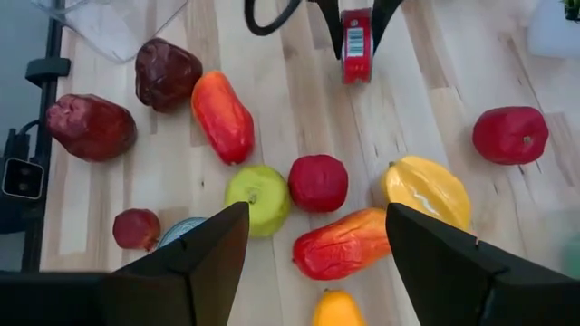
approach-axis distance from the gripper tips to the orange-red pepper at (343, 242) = 0.14 m.
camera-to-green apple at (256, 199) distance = 0.29 m.
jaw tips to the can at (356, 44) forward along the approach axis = 0.24 m.
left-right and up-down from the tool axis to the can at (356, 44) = 0.06 m to the right; 0.06 m up.
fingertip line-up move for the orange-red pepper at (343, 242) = 0.04 m to the right; 0.11 m down.
